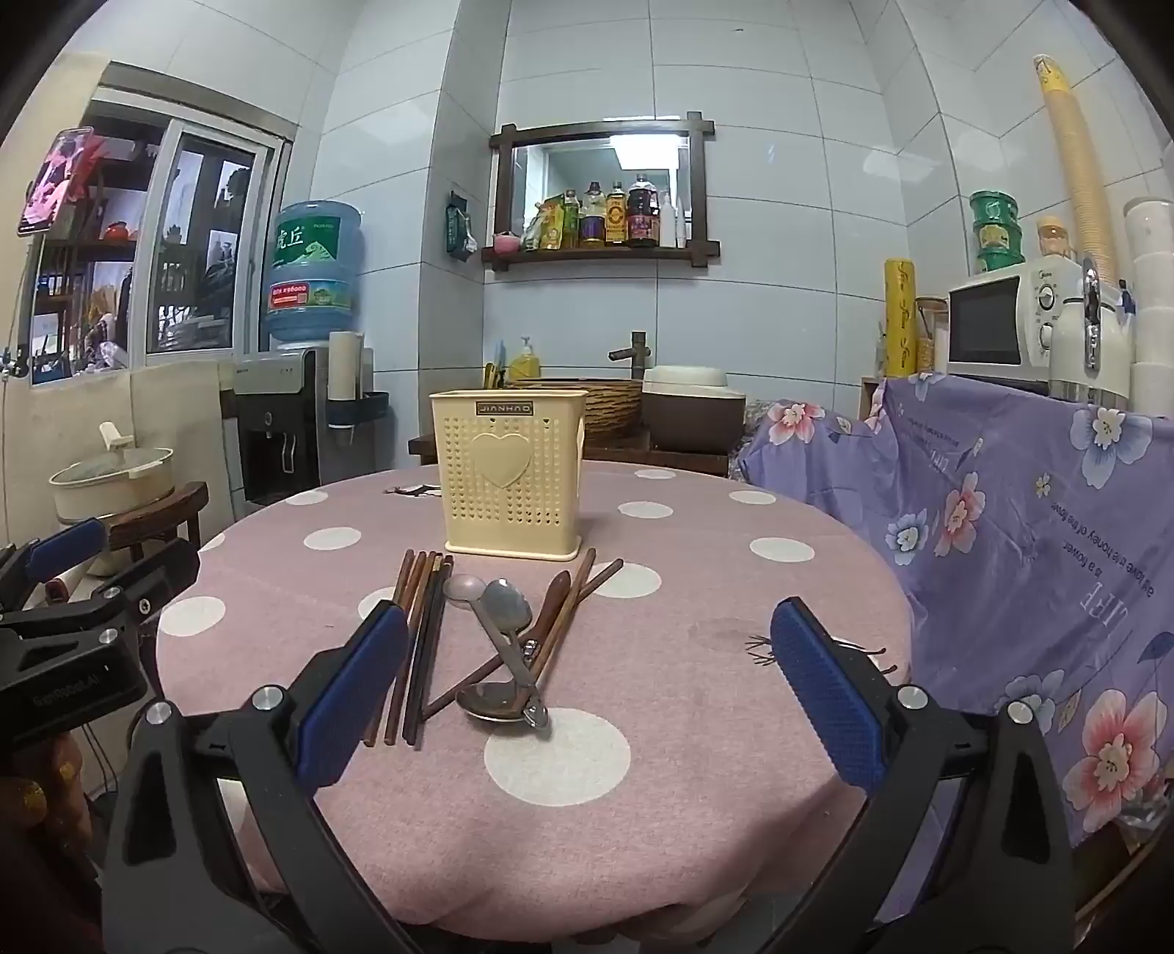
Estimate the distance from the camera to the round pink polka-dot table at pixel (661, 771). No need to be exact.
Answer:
177 mm
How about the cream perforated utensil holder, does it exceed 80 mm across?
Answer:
Yes
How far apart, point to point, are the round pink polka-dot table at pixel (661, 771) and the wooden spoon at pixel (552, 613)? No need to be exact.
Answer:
146 mm
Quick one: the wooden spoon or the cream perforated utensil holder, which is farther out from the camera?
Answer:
The cream perforated utensil holder
